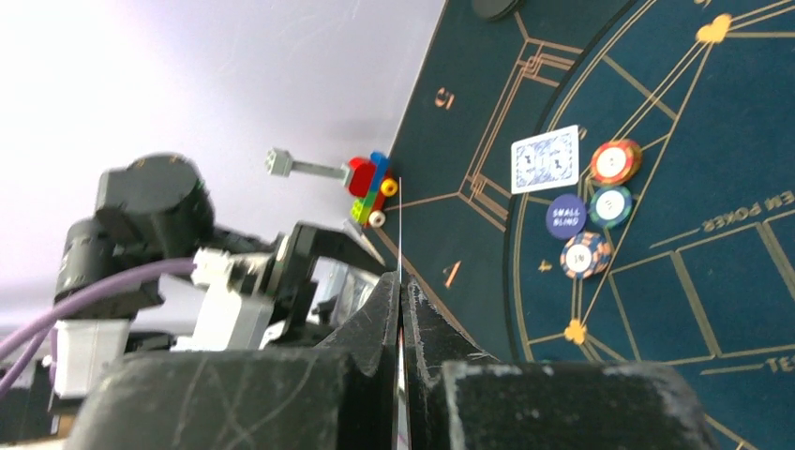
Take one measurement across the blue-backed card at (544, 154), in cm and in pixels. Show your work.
Real size: about 6.5 cm
Edge pixels: (541, 134), (549, 188)
Size in the image = sqrt((549 - 541)^2 + (188 - 134)^2) = 55 px
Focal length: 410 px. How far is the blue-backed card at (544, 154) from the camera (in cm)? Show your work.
Distance from the camera = focal length * real size / size in the image = 410 * 6.5 / 55 = 48.5 cm
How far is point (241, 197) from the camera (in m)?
0.729
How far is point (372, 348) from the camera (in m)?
0.079
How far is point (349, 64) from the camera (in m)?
0.688
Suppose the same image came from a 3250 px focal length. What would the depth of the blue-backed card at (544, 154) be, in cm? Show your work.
Distance from the camera = focal length * real size / size in the image = 3250 * 6.5 / 55 = 384.1 cm
